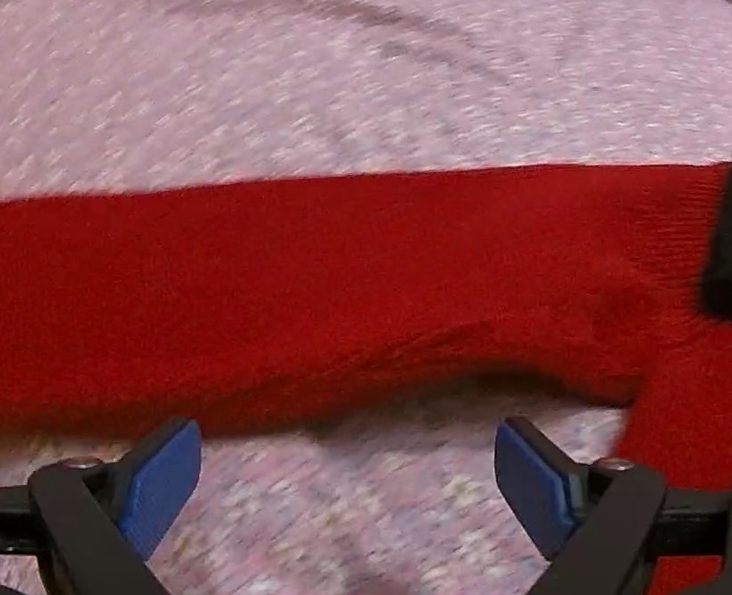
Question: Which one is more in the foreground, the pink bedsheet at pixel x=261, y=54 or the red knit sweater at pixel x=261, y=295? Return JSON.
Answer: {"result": "red knit sweater"}

